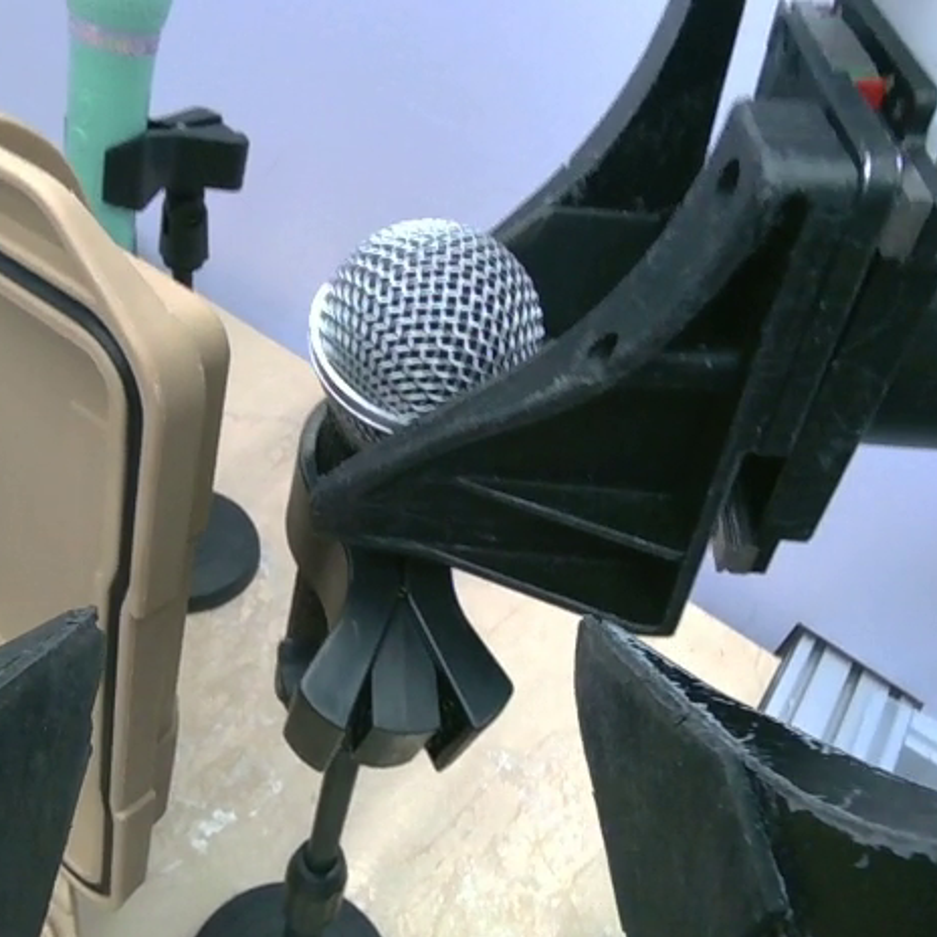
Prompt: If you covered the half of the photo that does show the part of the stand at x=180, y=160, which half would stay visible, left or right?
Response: right

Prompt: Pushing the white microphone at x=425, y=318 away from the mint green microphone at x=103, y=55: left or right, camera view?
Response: right

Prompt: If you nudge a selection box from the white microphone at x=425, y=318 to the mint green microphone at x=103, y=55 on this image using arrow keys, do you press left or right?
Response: left

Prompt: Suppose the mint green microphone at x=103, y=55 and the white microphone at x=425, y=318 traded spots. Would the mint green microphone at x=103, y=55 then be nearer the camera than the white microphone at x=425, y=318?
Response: yes

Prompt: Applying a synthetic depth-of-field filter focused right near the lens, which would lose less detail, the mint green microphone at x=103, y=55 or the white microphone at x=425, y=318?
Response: the white microphone

